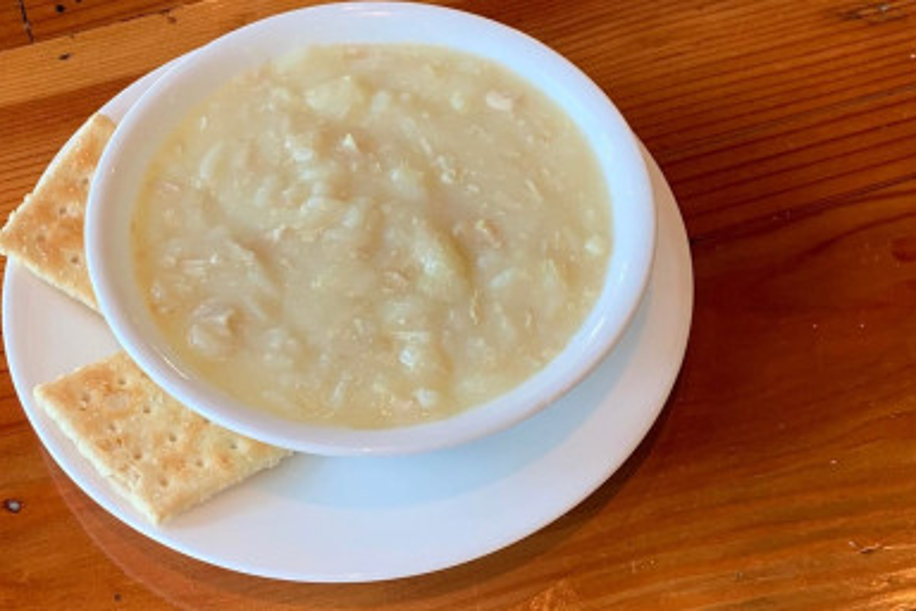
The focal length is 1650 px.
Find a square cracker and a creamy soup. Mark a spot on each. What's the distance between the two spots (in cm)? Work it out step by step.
Square cracker: pixel (149, 437), depth ≈ 42.7 cm
Creamy soup: pixel (370, 232), depth ≈ 43.2 cm
Gap in the image plane ≈ 7.8 cm
Depth gap = 43.2 − 42.7 = 0.5 cm
Total distance = √(gap in the image plane² + depth gap²) = √(7.8² + 0.5²) = 7.8 cm
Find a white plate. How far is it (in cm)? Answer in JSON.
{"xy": [385, 488], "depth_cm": 42.7}
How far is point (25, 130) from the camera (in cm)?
52.1
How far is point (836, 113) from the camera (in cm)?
52.4
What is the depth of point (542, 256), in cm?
43.1
